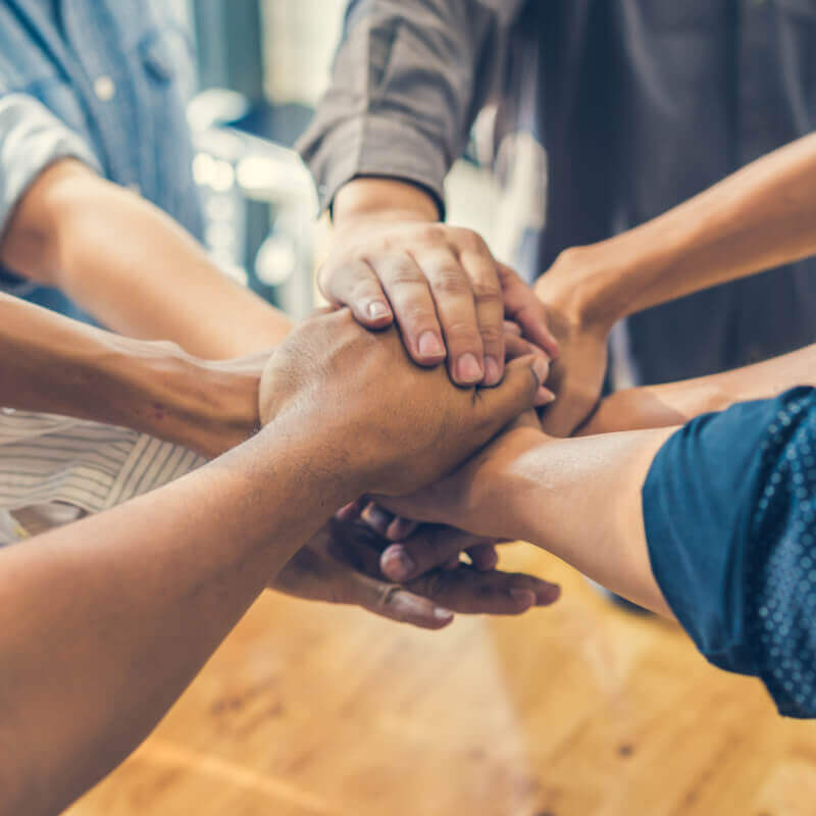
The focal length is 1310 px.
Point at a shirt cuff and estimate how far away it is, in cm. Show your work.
Location: (708, 526)
Opposite edges: (704, 655), (712, 414)
Span in pixels = √((712 - 704)² + (655 - 414)²) = 241 px
Physical span ≈ 11.0 cm
Distance from the camera = focal length × physical span / span in pixels = 1310 × 11.0 / 241 = 59.8 cm
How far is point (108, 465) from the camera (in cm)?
77.7
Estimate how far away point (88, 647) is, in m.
0.596
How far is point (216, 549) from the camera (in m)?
0.648
